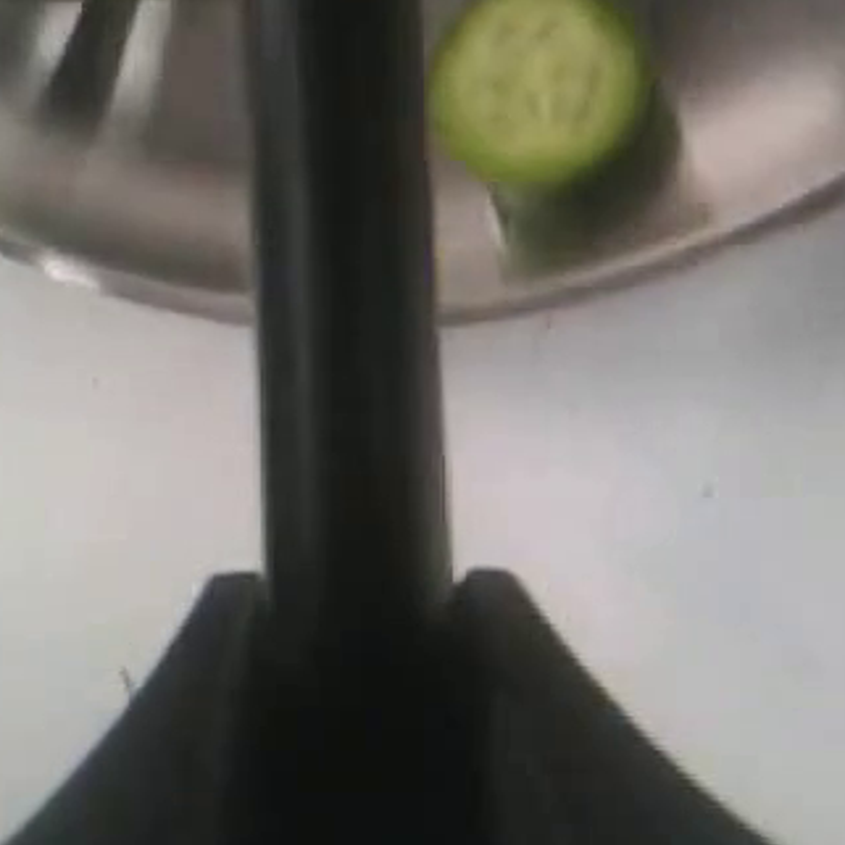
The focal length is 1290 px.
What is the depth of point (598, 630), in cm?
19.6
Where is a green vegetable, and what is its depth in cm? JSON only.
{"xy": [540, 72], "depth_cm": 15.7}
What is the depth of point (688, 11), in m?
0.164
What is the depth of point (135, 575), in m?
0.216
